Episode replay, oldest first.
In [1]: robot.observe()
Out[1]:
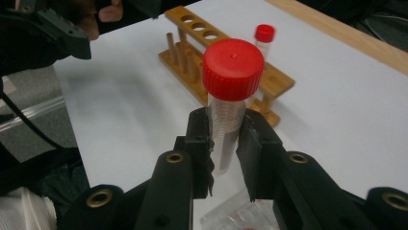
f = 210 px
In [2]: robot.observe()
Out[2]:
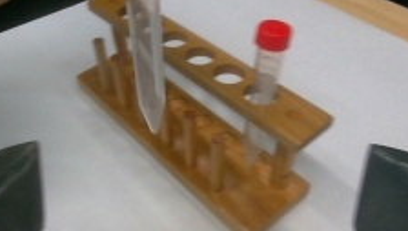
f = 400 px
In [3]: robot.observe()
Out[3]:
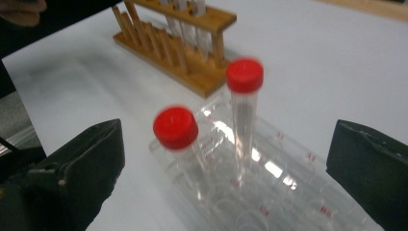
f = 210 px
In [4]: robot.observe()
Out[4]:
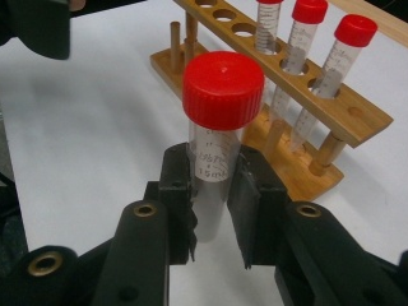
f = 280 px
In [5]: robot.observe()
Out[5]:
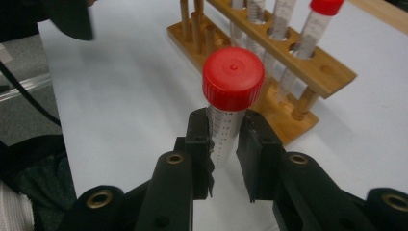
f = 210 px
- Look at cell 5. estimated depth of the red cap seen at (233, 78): 5.4 cm
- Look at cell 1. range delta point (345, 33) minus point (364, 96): 13.2 cm
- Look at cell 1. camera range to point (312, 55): 39.1 cm
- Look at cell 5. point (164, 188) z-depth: 5.7 cm
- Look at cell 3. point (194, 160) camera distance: 11.7 cm
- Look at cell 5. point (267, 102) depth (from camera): 24.3 cm
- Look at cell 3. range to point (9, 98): 139.9 cm
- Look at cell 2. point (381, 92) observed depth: 40.7 cm
